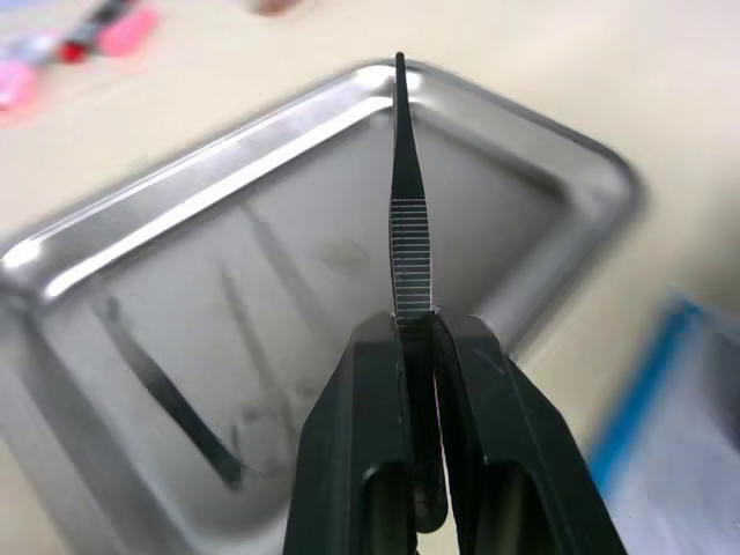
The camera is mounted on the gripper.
Operator: how far is it the surface at x=134, y=43 to the surface at x=133, y=401
Use mm. Format: JSON
Robot: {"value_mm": 371}
Operator: Taking 120 mm as the threshold, is the surface at x=607, y=400 beyond it from the camera? Format: JSON
Robot: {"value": true}
Operator: Is the surface at x=31, y=438 at less than 300 mm from the camera? Format: JSON
Robot: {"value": true}
Operator: Is the surface at x=38, y=474 at less than 420 mm from the camera? Format: JSON
Robot: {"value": true}
Operator: Is the surface at x=66, y=398 or is the surface at x=306, y=250 the farther one from the camera? Format: JSON
Robot: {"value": "surface at x=306, y=250"}
Operator: Of the two, the surface at x=133, y=401 and the surface at x=134, y=43, which one is farther back? Format: JSON
Robot: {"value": "surface at x=134, y=43"}
Operator: What distance separates the surface at x=306, y=250 from the surface at x=607, y=400, in mm? Format: JSON
Robot: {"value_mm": 164}
